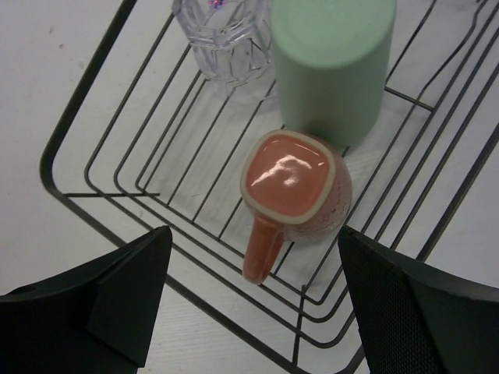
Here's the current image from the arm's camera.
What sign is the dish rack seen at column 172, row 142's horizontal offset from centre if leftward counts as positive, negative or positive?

Positive

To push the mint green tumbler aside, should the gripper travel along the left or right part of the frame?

Right

